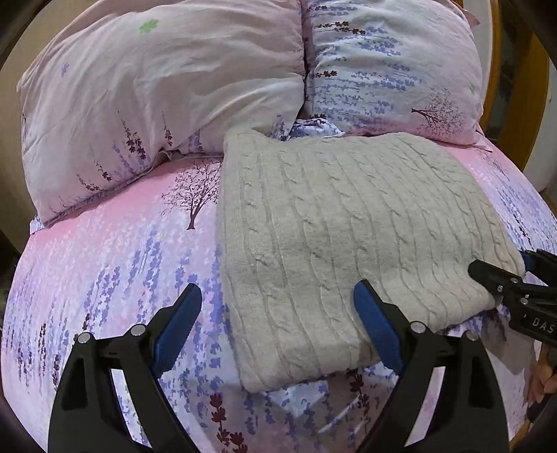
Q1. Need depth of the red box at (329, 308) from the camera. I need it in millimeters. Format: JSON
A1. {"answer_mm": null}

